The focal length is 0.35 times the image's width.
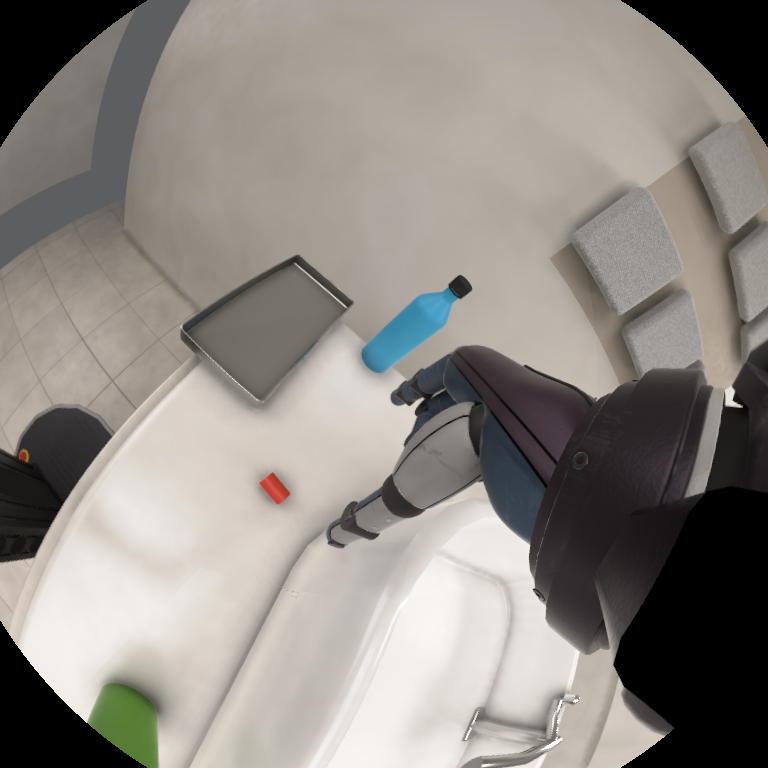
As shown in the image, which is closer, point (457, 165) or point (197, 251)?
point (457, 165)

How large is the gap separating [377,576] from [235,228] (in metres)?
1.081

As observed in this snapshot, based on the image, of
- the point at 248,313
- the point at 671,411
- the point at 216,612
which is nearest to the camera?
the point at 671,411

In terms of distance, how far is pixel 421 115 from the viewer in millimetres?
416

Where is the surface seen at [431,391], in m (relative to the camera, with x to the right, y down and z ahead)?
(0.025, 0.004, 0.143)

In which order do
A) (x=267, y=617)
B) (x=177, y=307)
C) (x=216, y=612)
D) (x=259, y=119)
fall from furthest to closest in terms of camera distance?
(x=177, y=307), (x=259, y=119), (x=267, y=617), (x=216, y=612)

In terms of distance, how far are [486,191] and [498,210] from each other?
0.182ft

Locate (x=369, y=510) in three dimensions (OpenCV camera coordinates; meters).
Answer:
(-0.006, 0.048, 0.096)

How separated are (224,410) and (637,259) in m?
0.839

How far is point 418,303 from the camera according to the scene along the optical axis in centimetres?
37.2

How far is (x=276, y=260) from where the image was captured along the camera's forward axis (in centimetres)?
82.6

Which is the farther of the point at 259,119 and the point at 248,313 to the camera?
the point at 259,119

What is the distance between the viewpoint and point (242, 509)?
252 millimetres

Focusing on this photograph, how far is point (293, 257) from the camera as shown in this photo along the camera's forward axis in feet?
1.472

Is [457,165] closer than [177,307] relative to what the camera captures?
Yes

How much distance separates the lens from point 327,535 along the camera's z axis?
0.112 meters

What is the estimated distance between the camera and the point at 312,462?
0.334 m

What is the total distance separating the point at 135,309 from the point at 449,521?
152.9 centimetres

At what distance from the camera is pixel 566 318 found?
2.069 ft

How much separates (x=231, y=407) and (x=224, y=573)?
19.7 cm

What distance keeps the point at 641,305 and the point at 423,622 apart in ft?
2.958

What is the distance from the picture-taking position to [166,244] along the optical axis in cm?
91.7

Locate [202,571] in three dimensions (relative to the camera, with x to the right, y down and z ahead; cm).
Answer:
(-18.9, 19.5, 19.0)
